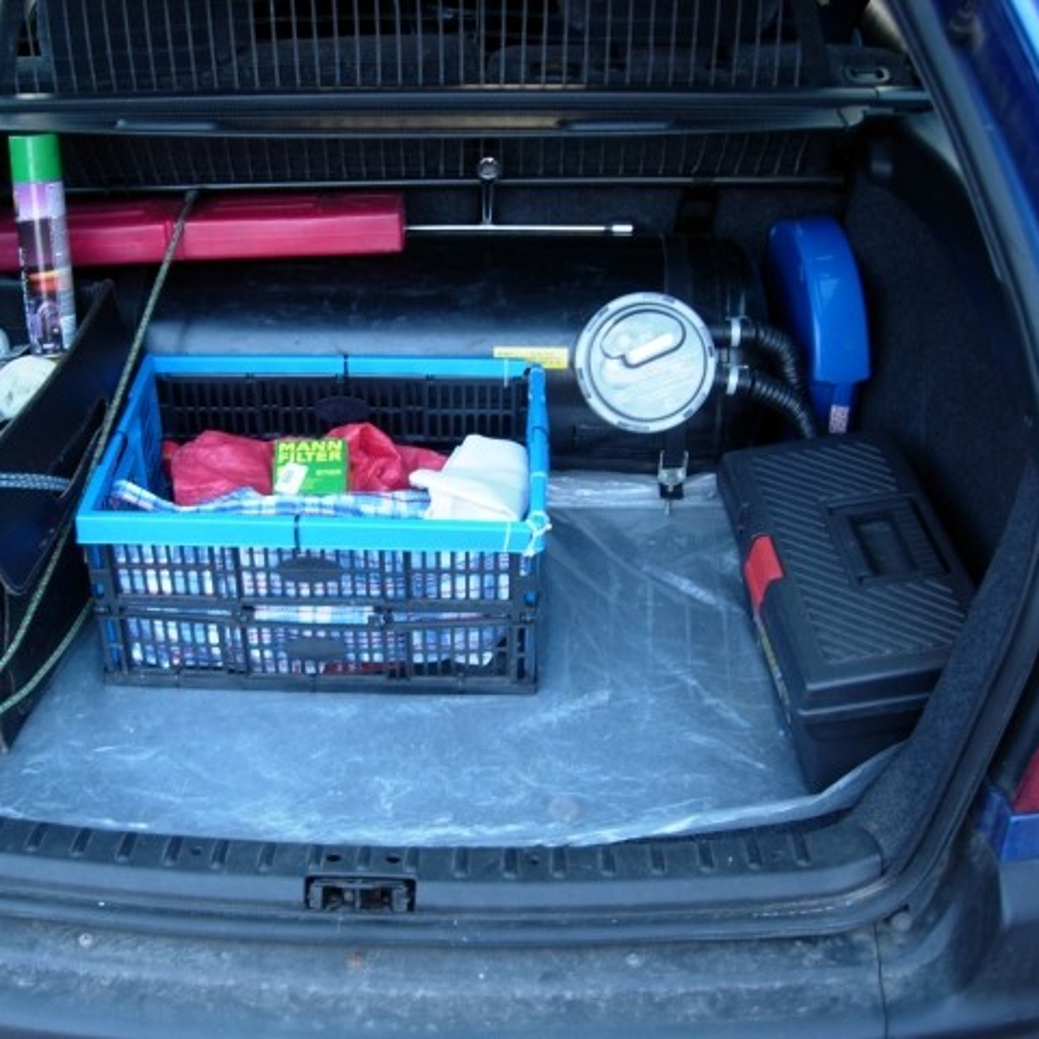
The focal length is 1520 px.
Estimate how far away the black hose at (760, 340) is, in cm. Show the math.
Endpoints: (708, 326), (805, 381)
Real size ~ 13.6 cm
Apparent size = sqrt((805 - 708)**2 + (381 - 326)**2) = 112 px
Depth = focal length * real size / apparent size = 1520 * 13.6 / 112 = 184.6 cm
